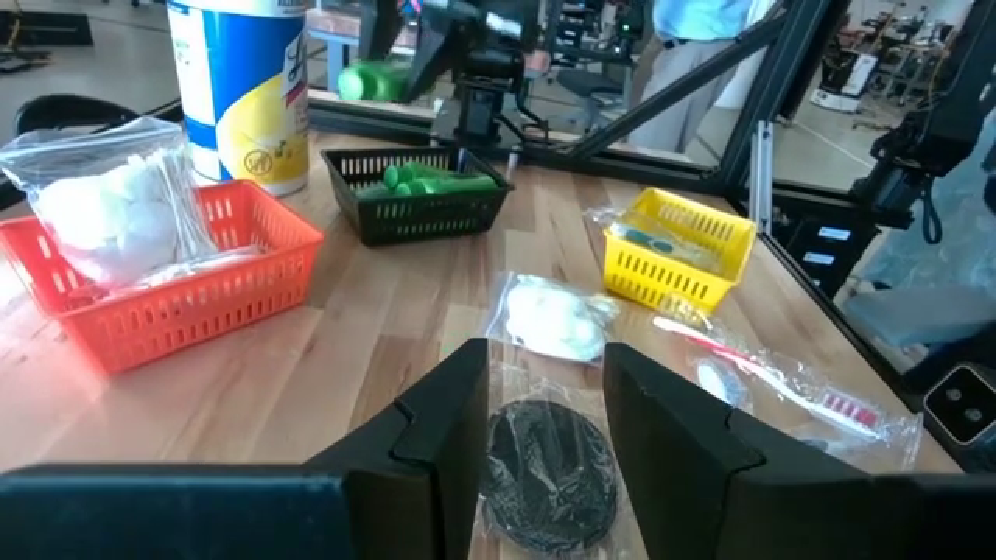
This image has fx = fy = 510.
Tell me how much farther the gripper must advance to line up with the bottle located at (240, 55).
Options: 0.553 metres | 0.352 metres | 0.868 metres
0.352 metres
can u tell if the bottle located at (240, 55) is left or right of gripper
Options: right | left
left
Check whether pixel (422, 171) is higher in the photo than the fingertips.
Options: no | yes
yes
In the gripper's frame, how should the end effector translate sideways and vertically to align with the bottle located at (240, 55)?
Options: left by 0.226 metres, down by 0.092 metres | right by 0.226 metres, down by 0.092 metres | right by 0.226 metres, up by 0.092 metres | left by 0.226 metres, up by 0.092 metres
left by 0.226 metres, up by 0.092 metres
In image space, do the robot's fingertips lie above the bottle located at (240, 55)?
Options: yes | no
no
